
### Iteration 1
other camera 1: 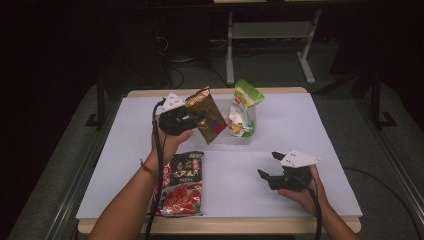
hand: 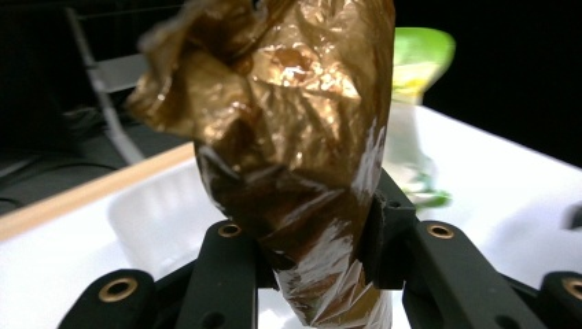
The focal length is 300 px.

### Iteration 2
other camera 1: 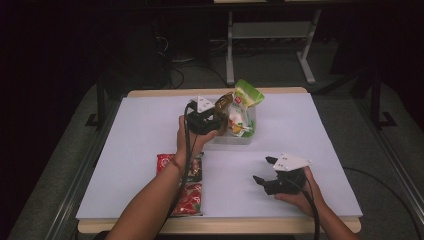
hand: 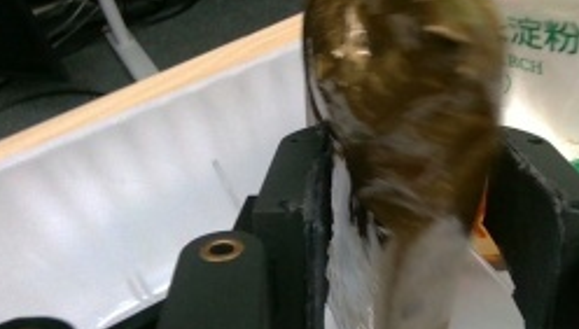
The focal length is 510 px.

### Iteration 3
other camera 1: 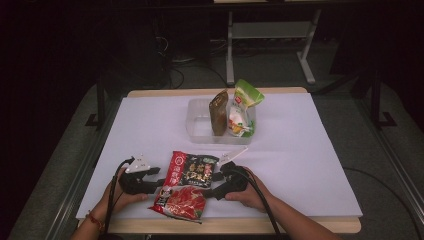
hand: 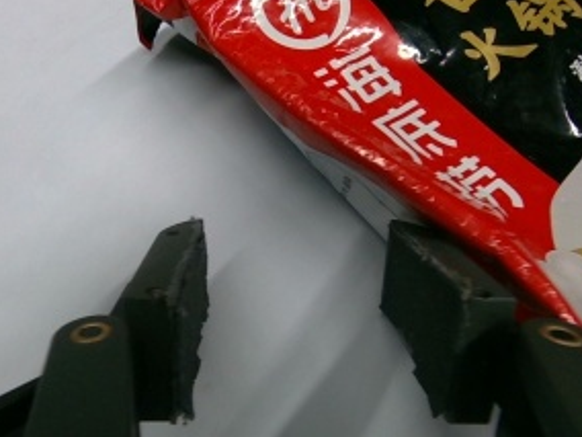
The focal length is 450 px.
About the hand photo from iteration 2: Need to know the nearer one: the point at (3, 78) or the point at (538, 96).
the point at (538, 96)

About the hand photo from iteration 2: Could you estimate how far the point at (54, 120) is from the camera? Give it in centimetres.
37.1 cm

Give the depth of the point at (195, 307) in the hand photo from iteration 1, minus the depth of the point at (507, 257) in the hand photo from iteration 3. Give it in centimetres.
-2.9 cm

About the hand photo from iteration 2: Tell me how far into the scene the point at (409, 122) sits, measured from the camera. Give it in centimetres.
7.6 cm

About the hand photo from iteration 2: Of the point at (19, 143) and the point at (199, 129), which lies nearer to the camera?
the point at (199, 129)

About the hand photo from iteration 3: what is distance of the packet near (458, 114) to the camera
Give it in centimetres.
9.5 cm

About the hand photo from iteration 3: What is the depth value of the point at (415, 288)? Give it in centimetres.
8.1 cm

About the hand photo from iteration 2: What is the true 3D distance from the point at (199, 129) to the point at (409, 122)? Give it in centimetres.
13.5 cm

